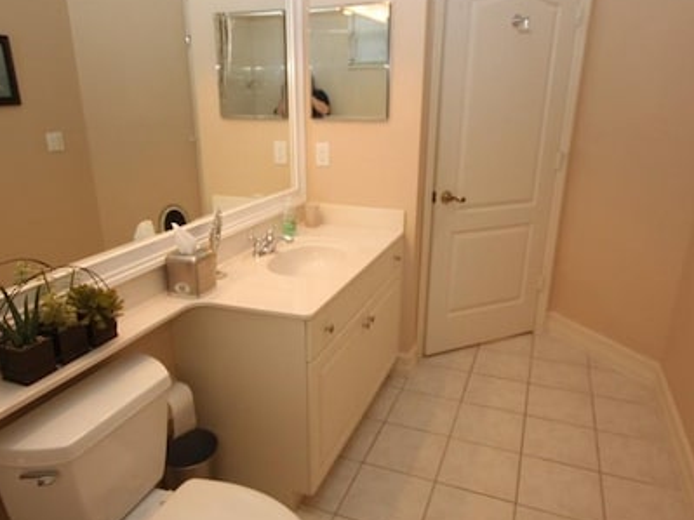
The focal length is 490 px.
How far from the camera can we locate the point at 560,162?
8.72ft

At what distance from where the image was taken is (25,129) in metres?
1.18

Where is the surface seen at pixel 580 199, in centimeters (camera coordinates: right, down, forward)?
(127, -33, 272)

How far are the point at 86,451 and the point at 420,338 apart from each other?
74.9 inches

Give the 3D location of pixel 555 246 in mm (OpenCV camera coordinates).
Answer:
(1196, -79, 2855)

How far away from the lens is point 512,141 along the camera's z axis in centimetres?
250

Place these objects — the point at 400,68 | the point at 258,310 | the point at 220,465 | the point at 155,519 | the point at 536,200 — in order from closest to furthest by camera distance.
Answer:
the point at 155,519
the point at 258,310
the point at 220,465
the point at 400,68
the point at 536,200

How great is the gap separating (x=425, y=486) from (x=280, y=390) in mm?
754

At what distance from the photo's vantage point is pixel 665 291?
241 centimetres

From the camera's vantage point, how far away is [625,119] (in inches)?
96.0

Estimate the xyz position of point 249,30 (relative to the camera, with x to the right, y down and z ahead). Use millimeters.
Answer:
(-389, -912, 1945)

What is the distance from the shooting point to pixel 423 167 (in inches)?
92.1

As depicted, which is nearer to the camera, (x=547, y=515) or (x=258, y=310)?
(x=258, y=310)

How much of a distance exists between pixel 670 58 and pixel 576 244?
101cm

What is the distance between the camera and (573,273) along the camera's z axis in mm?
2871

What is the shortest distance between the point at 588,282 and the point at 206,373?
218 centimetres

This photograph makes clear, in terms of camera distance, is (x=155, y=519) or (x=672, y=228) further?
(x=672, y=228)

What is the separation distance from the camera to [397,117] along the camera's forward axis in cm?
220

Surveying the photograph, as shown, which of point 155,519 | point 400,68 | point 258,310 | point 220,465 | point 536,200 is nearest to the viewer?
point 155,519

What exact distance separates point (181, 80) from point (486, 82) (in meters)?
1.42

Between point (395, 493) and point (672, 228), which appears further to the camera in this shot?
point (672, 228)

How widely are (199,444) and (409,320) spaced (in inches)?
50.5

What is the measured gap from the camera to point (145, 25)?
150 cm
